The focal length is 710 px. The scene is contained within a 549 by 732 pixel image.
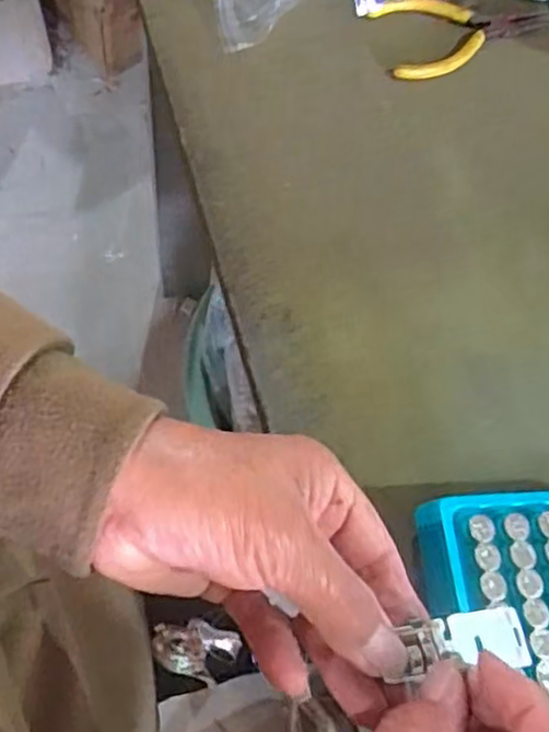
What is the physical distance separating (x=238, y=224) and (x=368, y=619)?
0.226 meters

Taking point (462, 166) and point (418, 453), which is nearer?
point (418, 453)

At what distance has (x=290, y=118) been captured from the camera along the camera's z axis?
0.420 m

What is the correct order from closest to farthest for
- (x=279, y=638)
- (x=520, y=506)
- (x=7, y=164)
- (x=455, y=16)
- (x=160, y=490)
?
(x=160, y=490), (x=279, y=638), (x=520, y=506), (x=455, y=16), (x=7, y=164)

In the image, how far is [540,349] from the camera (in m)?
0.395

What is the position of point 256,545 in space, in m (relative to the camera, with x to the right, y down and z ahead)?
(-0.006, 0.057, 0.233)

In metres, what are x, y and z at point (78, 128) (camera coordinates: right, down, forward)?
(-0.341, -0.413, 1.179)

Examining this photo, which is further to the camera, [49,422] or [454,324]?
[454,324]

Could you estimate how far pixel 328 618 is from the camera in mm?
245

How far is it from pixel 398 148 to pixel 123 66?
0.939 m

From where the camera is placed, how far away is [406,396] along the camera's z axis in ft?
1.238

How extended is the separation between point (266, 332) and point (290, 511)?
0.476 ft

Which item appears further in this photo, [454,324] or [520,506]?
[454,324]

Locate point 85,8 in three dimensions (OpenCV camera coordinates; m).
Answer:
(-0.307, -0.583, 1.091)

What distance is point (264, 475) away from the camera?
24.9 centimetres

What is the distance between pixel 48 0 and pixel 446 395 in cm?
118.8

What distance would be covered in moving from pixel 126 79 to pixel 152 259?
1.141 feet

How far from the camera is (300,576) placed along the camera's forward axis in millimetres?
241

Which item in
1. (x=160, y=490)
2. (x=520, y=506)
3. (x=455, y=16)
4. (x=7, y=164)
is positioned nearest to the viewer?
(x=160, y=490)

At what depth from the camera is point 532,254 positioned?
413 millimetres

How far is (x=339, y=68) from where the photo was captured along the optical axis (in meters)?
0.436

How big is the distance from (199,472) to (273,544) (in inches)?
1.33

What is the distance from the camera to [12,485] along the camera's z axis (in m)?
0.239
